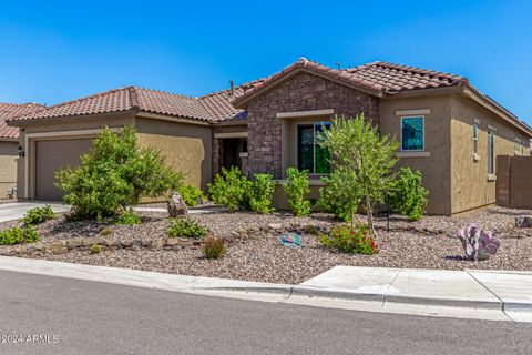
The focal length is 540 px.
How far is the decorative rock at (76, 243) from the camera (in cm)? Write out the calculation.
Edge pixels: (66, 244), (84, 240)
True span ≈ 41.0 cm
Apparent span = √((84 - 66)² + (244 - 240)²) = 18 px
Depth = focal length × true span / apparent span = 540 × 41.0 / 18 = 1230.0 cm
